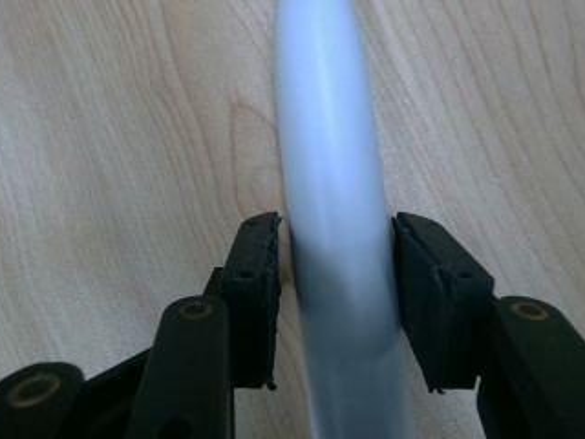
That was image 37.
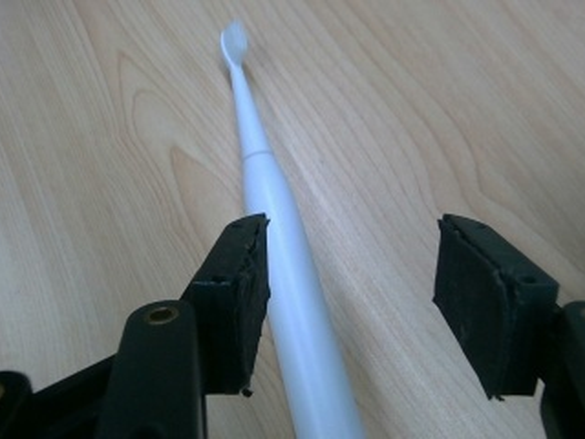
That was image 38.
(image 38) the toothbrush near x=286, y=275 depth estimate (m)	0.170
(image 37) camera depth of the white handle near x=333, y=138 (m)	0.087
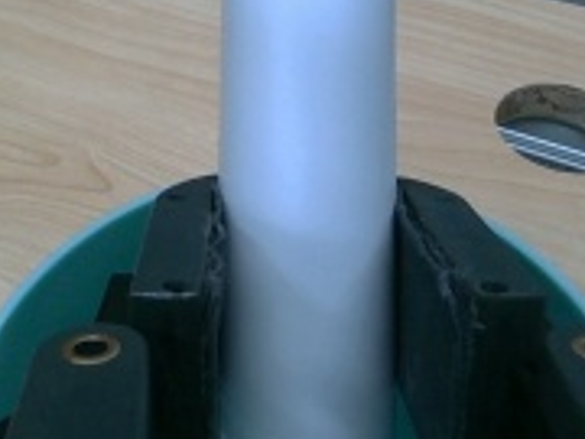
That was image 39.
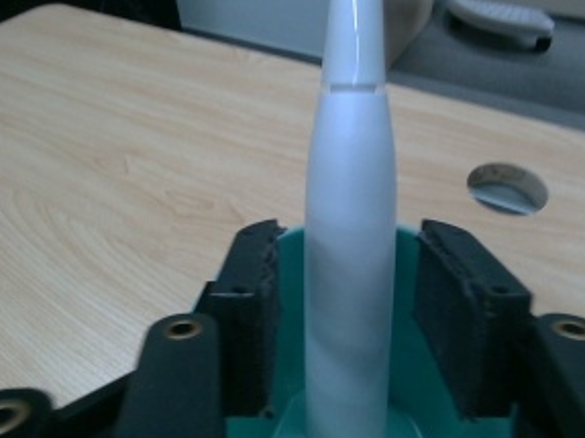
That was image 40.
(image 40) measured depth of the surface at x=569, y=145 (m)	0.304
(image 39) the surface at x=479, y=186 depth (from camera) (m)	0.249
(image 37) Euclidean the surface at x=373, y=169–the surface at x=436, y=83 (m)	0.042
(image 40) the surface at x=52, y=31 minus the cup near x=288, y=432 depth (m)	0.300
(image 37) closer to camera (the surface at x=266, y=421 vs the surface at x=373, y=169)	surface at x=373, y=169
